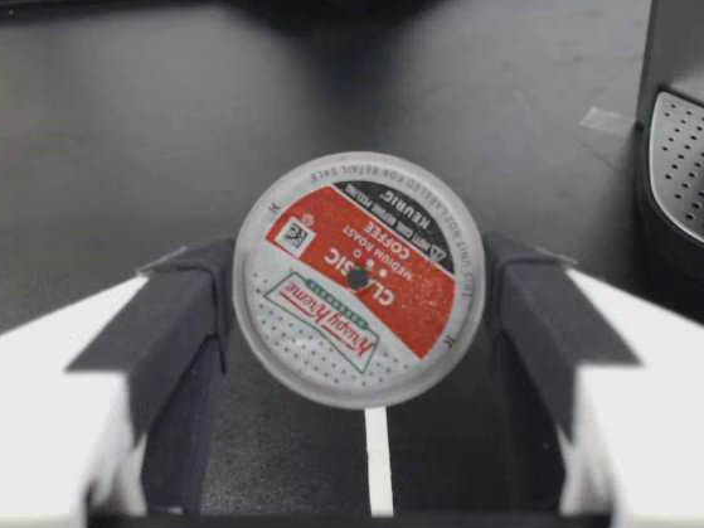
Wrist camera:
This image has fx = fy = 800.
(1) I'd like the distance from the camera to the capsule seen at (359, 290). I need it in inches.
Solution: The depth is 4.7 in.
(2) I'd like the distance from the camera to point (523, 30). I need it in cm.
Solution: 54.6 cm from the camera.
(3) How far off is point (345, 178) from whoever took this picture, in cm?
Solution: Maybe 12.2 cm.
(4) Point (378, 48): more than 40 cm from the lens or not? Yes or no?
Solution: yes
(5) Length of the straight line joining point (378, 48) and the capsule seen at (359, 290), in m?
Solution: Close to 0.451 m.
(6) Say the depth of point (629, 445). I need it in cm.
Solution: 6.2 cm from the camera.
